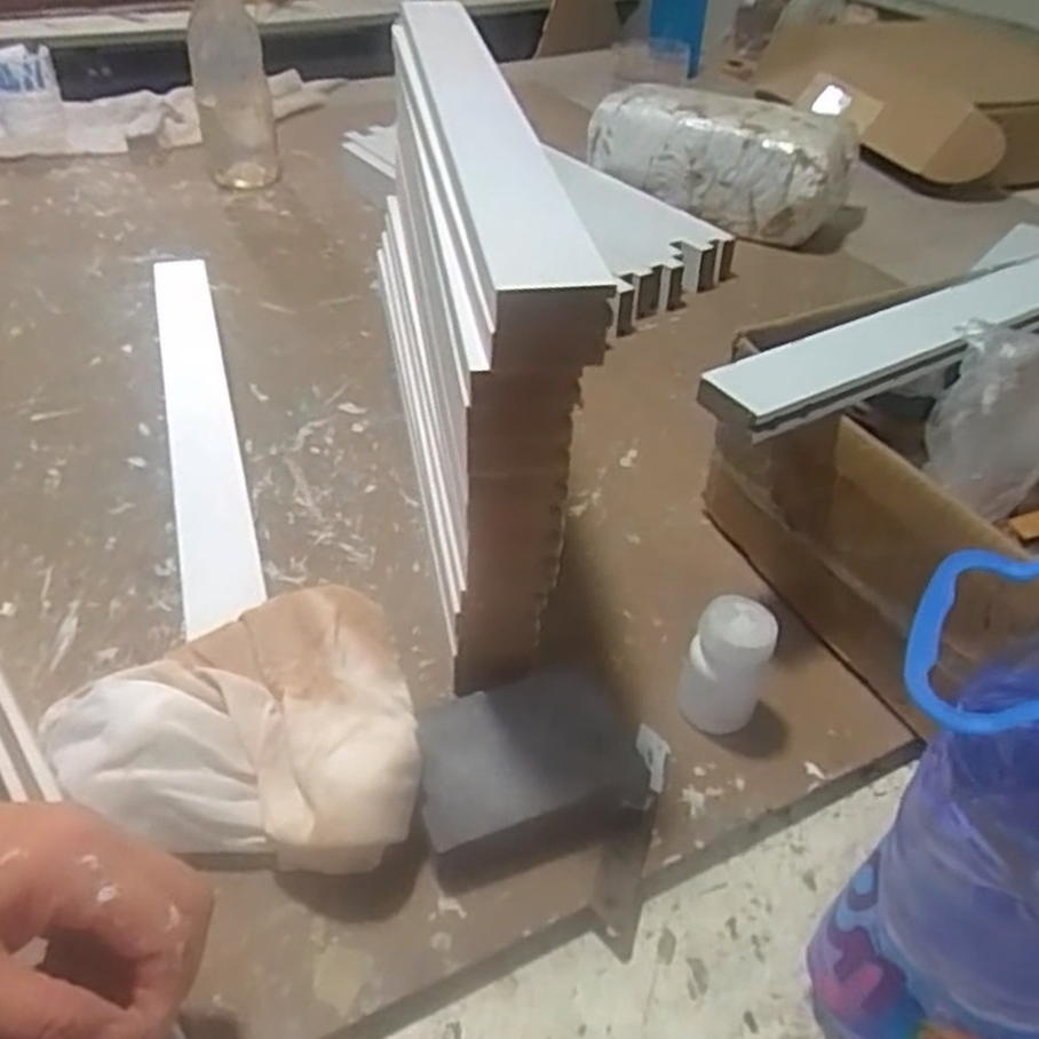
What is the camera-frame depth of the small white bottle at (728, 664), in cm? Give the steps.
Edge pixels: (748, 598), (704, 733)
Actual size parallel to the image plane ≈ 6.7 cm
Size in pixels = sqrt((748 - 704)^2 + (733 - 598)^2) = 142 px
Focal length ≈ 900 px
Depth = focal length * actual size / size in pixels = 900 * 6.7 / 142 = 42.5 cm
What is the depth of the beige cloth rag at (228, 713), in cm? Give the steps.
Edge pixels: (38, 730), (416, 730)
Actual size parallel to the image plane ≈ 17.0 cm
Size in pixels = 416 - 38 = 378 px
Depth = focal length * actual size / size in pixels = 900 * 17.0 / 378 = 40.5 cm
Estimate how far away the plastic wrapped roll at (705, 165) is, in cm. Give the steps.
Edge pixels: (586, 131), (847, 194)
Actual size parallel to the image plane ≈ 26.4 cm
Size in pixels = sqrt((847 - 586)^2 + (194 - 131)^2) = 268 px
Depth = focal length * actual size / size in pixels = 900 * 26.4 / 268 = 88.7 cm
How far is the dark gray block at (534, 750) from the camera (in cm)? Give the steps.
Edge pixels: (420, 807), (642, 756)
Actual size parallel to the image plane ≈ 10.1 cm
Size in pixels = sqrt((642 - 420)^2 + (807 - 756)^2) = 228 px
Depth = focal length * actual size / size in pixels = 900 * 10.1 / 228 = 39.9 cm
